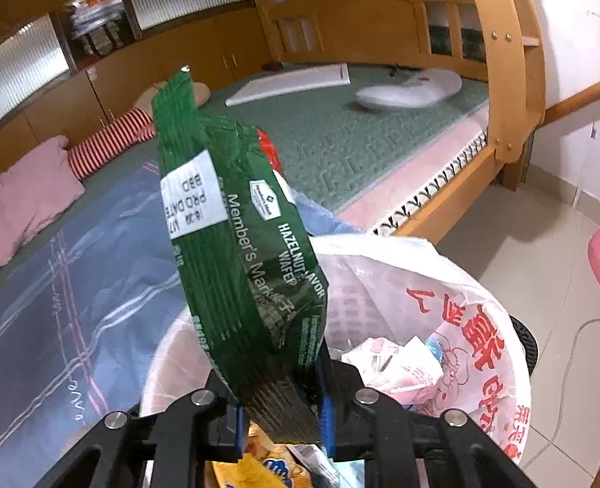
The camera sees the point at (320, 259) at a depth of 27.4cm.
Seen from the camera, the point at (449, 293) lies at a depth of 21.7cm.
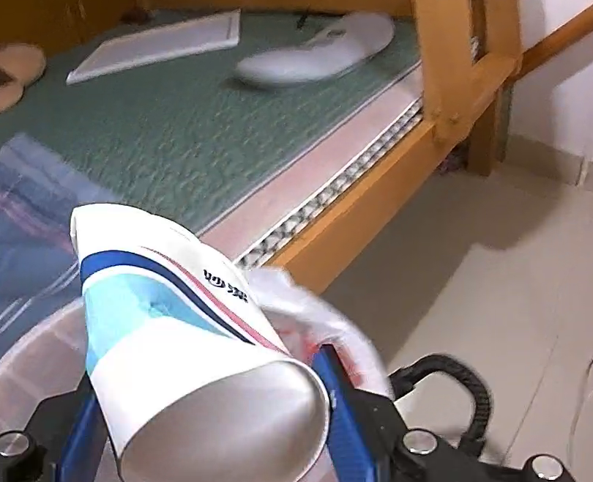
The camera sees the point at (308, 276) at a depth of 55.1cm.
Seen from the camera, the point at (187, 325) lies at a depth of 9.4cm.
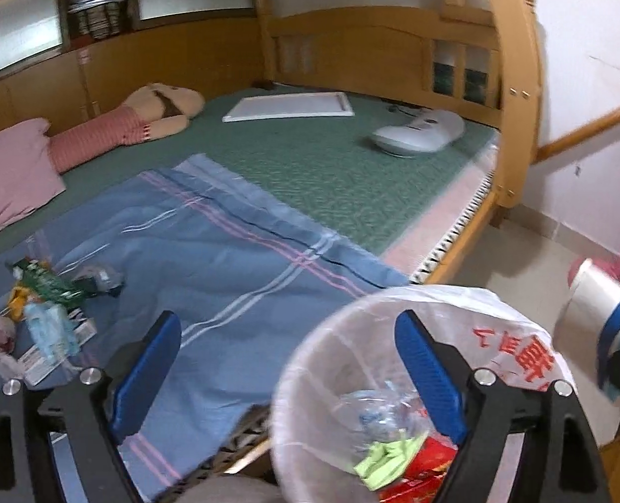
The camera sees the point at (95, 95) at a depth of 103.9cm.
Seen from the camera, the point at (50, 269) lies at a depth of 43.3cm.
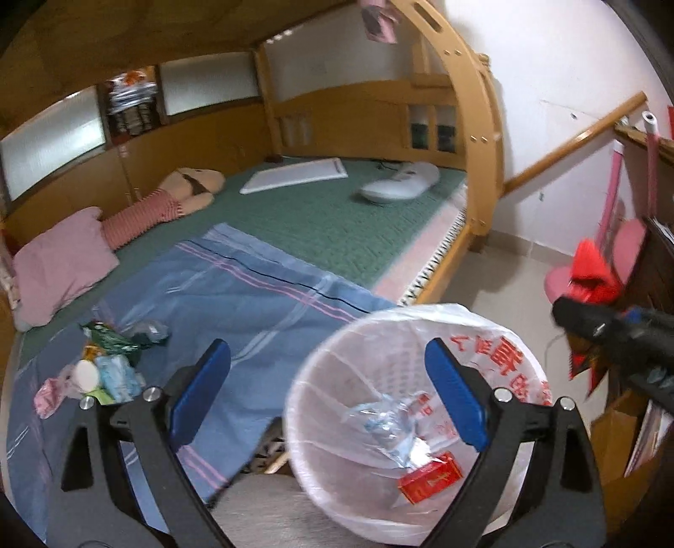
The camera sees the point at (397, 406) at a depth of 34.3cm.
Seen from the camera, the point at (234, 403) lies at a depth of 30.5cm.
